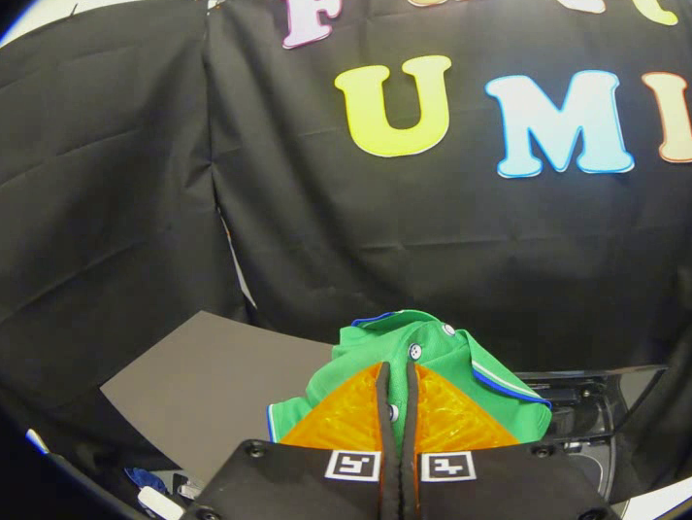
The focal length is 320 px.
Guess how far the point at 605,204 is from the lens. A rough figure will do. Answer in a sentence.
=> The estimated depth of the point at 605,204 from the camera is 58 cm.
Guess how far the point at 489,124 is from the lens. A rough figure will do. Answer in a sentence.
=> The estimated depth of the point at 489,124 from the camera is 66 cm.
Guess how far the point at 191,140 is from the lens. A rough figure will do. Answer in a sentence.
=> The estimated depth of the point at 191,140 from the camera is 90 cm.
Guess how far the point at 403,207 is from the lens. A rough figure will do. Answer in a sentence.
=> The estimated depth of the point at 403,207 from the camera is 85 cm.
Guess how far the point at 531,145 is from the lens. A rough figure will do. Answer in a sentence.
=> The estimated depth of the point at 531,145 from the camera is 62 cm.
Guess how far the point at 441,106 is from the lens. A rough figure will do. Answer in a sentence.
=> The estimated depth of the point at 441,106 from the camera is 70 cm.
